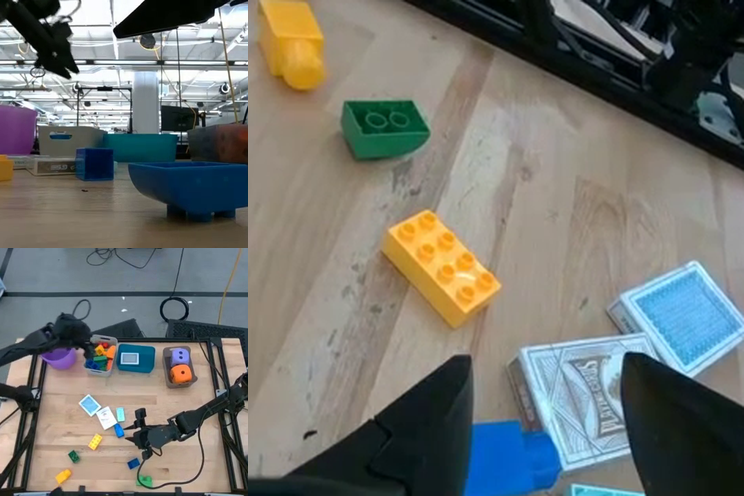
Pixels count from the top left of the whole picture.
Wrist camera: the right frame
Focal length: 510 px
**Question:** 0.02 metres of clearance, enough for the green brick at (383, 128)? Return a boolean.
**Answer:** False

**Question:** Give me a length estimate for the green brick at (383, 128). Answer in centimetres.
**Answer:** 5

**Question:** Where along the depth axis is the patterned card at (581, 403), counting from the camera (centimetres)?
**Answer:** 26

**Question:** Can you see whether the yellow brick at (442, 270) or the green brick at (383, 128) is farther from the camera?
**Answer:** green brick

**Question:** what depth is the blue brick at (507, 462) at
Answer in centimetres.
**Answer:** 22

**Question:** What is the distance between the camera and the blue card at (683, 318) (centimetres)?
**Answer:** 33

